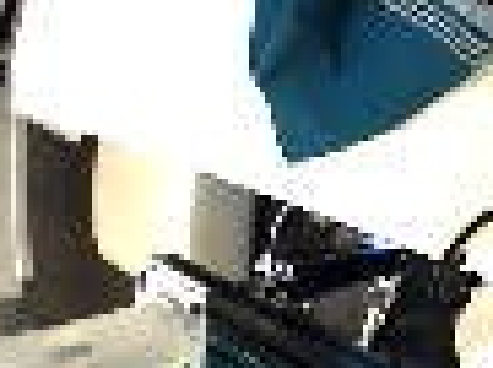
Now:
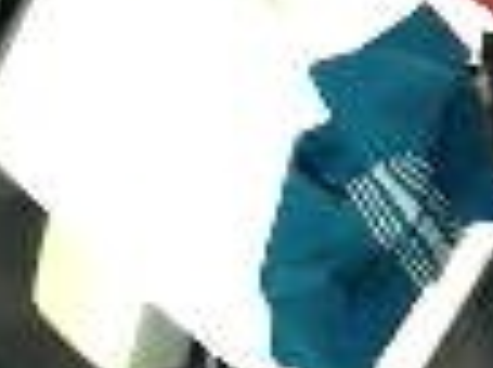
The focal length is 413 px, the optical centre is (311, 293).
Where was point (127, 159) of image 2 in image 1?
[133, 45]
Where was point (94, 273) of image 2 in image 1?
[144, 200]
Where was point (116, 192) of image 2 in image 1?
[129, 77]
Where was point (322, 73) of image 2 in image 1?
out of view
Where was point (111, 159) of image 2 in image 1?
[120, 53]
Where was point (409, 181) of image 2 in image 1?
out of view
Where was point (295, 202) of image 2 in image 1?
out of view
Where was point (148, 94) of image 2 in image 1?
out of view
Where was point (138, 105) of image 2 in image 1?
out of view
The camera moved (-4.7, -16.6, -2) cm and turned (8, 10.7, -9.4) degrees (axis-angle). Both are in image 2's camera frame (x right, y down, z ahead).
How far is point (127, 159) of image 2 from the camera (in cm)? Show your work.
In image 1: (133, 45)
Lens distortion: too large to triangulate
Depth ~ 59.0 cm
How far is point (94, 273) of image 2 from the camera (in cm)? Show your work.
In image 1: (144, 200)
Lens distortion: too large to triangulate
Depth ~ 116.5 cm
